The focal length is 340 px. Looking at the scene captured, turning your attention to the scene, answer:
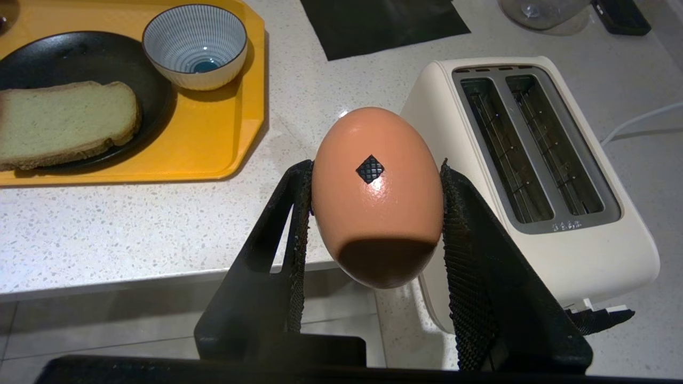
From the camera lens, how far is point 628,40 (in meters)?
0.584

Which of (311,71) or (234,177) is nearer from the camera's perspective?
(234,177)

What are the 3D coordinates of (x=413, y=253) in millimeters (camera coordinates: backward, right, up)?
(-110, 23, -19)

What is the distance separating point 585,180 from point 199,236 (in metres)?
0.354

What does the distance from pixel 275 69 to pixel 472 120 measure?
0.976 feet

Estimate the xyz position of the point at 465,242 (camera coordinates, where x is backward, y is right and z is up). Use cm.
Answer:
(-9.8, 3.5, -1.4)

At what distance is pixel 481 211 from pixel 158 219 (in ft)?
1.166

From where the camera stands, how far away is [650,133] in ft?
1.645

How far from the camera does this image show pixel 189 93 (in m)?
0.434

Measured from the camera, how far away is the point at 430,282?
323 mm

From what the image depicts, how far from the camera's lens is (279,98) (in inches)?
17.61

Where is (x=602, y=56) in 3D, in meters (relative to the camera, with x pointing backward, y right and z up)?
(-0.557, 0.424, 0.227)

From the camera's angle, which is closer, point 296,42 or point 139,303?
point 296,42

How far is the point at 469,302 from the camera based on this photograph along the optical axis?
0.090 meters

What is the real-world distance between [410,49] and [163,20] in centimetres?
32.8

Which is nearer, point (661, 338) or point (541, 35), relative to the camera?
point (661, 338)

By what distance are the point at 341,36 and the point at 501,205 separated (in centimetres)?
37.8

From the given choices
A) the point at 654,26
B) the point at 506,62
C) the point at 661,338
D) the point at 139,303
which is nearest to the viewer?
the point at 506,62

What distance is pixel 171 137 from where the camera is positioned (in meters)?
0.406

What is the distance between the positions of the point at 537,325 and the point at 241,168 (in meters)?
0.372

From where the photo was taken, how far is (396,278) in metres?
0.115

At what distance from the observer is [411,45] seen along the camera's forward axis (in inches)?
20.08

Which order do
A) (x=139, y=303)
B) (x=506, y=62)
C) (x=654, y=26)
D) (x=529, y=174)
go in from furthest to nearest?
(x=139, y=303) → (x=654, y=26) → (x=506, y=62) → (x=529, y=174)
